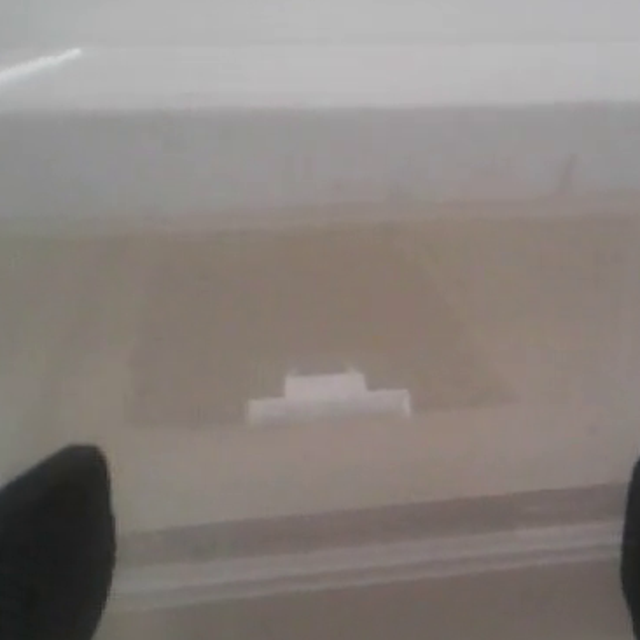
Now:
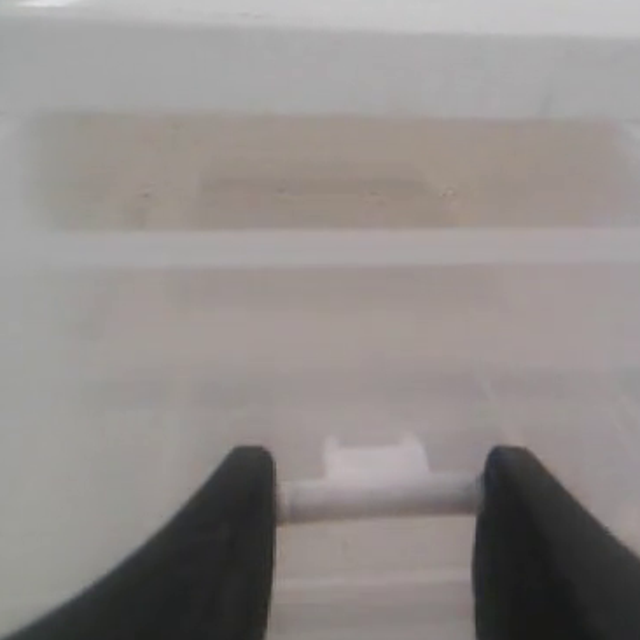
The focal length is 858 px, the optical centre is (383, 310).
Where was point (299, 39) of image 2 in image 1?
[274, 118]
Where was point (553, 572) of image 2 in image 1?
on the gripper
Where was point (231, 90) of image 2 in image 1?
[190, 184]
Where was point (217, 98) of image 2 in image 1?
[173, 196]
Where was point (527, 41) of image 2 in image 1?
[550, 107]
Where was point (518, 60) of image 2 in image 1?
[540, 130]
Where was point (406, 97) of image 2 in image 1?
[408, 181]
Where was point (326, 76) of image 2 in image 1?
[308, 161]
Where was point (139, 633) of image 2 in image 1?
on the gripper
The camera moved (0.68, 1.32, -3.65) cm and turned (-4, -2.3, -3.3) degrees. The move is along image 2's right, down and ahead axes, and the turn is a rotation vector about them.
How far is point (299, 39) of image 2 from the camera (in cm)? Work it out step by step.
In image 1: (274, 118)
Lens distortion: small
Without the rotation = (274, 118) rotated by (4, 2.3, 3.3) degrees = (320, 50)
Shift in x = 320 - 299 = 21 px
Pixels from centre = 320 - 383 = -63 px
Depth = (focal length · move right - pixels from centre · move ahead) / shift = (858 · 0.68 - (-63) · (-3.65)) / 21 = (583.44 - 229.95) / 21 = 353.49 / 21 = 16.8 cm
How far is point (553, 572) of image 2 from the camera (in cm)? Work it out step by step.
In image 1: it moves with the camera, so can't triangulate
Depth ≈ 8.0 cm
